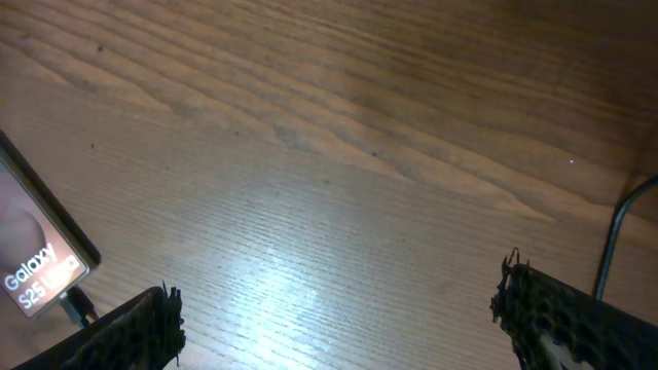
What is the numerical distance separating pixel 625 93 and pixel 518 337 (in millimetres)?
231

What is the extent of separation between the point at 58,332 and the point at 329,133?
277mm

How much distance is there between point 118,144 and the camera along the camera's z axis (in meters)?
0.25

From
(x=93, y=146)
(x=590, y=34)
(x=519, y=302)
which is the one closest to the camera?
(x=519, y=302)

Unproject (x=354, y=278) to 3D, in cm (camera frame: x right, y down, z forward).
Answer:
(2.1, 7.0, 24.8)

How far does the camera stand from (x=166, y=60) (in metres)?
0.24

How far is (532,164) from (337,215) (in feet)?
0.46

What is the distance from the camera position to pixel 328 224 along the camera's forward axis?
0.806 ft

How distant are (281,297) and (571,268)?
0.692ft

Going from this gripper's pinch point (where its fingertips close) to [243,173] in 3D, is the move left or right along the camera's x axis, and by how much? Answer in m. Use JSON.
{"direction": "left", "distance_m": 0.061}

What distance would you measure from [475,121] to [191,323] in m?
0.26

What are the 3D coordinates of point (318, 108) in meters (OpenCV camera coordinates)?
(-0.006, -0.053, 0.238)

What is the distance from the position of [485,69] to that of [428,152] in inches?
2.67

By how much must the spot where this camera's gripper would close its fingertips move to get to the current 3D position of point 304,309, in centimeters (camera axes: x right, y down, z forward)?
(-1.6, 6.1, 15.9)

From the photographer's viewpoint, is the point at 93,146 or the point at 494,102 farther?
the point at 93,146

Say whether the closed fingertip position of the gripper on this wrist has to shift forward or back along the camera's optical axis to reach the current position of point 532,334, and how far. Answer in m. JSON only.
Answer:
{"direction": "back", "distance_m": 0.023}

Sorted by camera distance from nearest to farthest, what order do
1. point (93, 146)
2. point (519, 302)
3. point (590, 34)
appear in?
1. point (519, 302)
2. point (590, 34)
3. point (93, 146)

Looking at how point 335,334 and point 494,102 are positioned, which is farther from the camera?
point 335,334

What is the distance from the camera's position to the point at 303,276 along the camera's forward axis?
0.25m

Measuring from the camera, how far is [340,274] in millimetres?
248

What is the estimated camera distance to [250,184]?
0.25m

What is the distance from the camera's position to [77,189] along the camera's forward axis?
0.26m

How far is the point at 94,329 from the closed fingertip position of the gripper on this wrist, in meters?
0.06

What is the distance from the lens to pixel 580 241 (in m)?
0.23

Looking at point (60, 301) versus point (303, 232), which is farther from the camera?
point (60, 301)

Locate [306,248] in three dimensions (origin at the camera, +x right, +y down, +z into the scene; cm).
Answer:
(-1.4, 4.8, 24.9)

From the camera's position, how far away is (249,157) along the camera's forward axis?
0.806 feet
